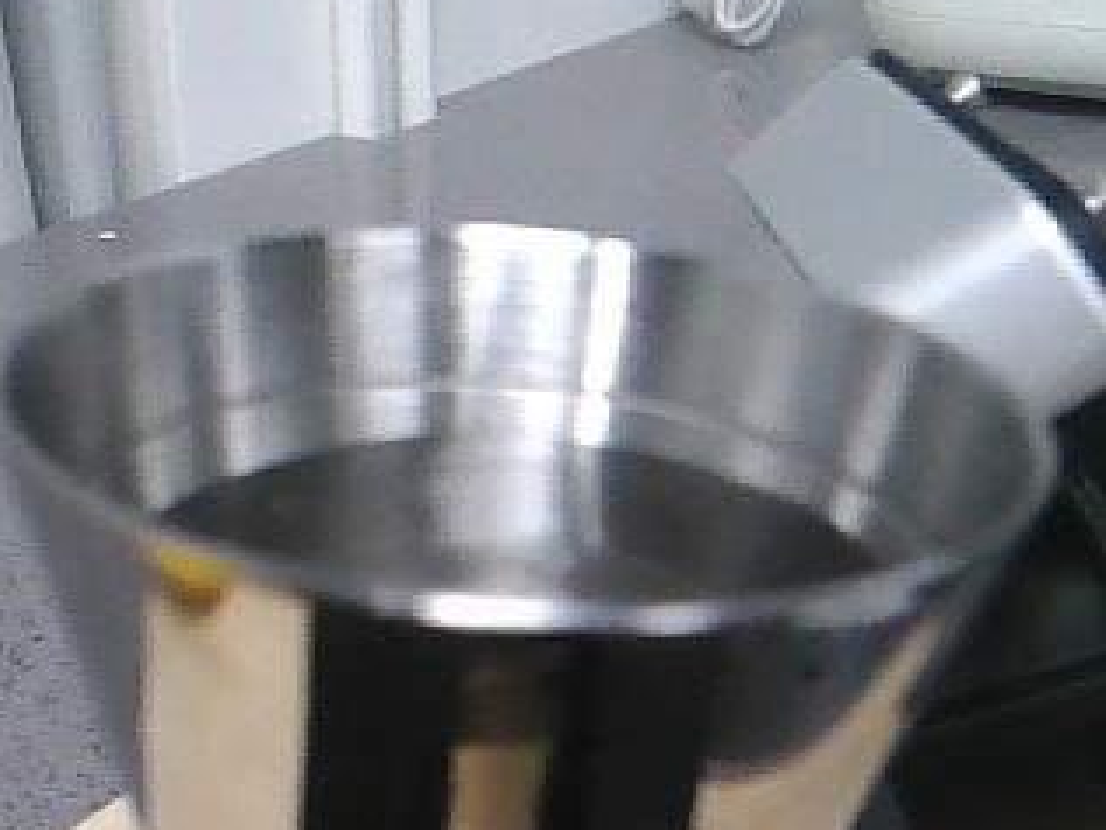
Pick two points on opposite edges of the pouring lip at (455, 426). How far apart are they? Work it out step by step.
Real size ≈ 5.1 cm
Opposite edges: (9, 394), (1053, 469)
Size in the image = √((1053 - 9)² + (469 - 394)²) = 1047 px
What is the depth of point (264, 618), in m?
0.063
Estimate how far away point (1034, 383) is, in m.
0.198
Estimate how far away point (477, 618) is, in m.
0.060
